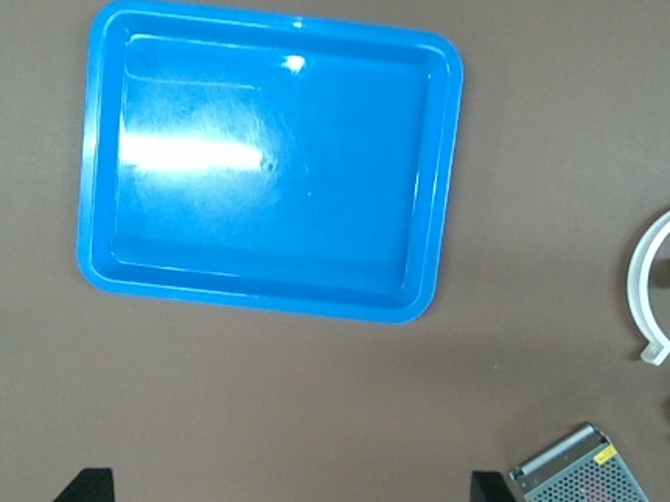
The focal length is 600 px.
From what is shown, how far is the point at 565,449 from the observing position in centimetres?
59.7

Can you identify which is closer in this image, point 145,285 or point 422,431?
point 145,285

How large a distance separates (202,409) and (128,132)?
0.278 metres

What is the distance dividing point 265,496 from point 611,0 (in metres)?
0.588

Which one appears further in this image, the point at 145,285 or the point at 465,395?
the point at 465,395

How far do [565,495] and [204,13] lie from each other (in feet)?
1.845

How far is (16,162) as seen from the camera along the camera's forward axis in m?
0.569

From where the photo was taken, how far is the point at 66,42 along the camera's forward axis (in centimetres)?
56.1

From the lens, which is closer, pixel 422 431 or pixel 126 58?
pixel 126 58

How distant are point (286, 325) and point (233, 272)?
0.239ft

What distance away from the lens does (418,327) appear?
1.948 feet

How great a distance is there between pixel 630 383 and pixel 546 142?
25.8 cm

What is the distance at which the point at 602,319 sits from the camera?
0.599m

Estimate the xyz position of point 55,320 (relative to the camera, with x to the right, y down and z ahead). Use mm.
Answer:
(-274, 69, 583)

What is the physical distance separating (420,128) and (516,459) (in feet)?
1.140

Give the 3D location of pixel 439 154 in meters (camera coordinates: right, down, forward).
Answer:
(0.095, -0.087, 0.555)

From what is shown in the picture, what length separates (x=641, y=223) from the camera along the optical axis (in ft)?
1.940

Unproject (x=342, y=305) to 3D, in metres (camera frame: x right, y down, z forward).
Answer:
(0.007, 0.051, 0.562)

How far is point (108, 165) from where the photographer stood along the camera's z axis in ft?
1.838

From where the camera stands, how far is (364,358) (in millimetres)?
595

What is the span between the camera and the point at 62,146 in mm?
569
